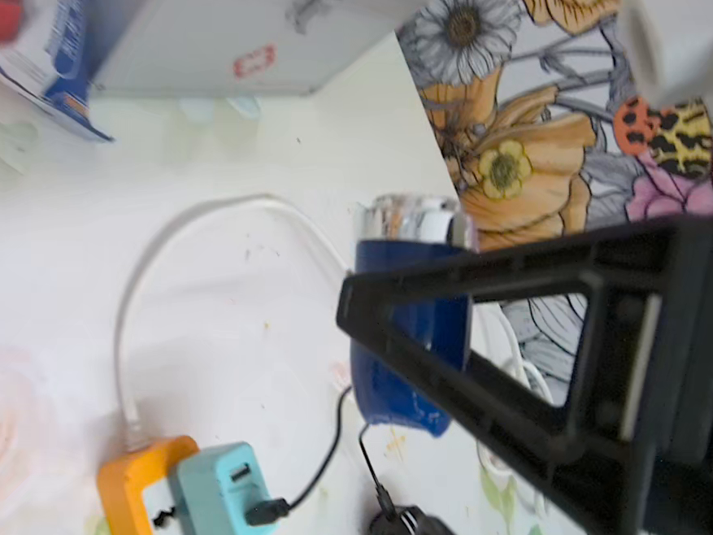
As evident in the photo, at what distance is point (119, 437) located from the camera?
289 mm

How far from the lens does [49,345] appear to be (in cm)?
27.0

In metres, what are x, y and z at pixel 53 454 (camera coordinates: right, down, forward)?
(-0.156, 0.092, 0.256)

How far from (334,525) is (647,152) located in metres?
0.470

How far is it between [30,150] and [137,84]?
0.299ft

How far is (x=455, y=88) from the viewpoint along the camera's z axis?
738 mm

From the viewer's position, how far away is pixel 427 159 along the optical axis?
0.674 metres

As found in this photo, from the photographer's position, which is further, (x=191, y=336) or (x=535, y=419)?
(x=191, y=336)

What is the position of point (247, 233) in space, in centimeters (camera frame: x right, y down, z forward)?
(-8.5, -2.4, 41.4)

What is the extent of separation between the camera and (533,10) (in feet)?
2.221

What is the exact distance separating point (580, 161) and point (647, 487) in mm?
588

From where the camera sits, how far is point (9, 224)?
0.880 feet

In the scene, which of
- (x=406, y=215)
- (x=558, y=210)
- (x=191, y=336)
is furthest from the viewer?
(x=558, y=210)

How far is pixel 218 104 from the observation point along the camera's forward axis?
1.415ft

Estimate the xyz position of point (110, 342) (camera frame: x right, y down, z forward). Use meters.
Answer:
(-0.144, 0.042, 0.299)

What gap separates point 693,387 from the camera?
129 millimetres

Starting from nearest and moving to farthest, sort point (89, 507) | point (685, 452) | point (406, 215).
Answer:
point (685, 452) < point (406, 215) < point (89, 507)

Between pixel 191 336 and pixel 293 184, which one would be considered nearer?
pixel 191 336

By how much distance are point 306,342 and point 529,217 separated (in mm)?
379

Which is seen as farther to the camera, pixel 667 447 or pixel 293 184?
pixel 293 184

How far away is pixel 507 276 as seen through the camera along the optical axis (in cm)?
15.5

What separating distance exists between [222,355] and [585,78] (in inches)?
19.68

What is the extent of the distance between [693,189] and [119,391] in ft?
1.866
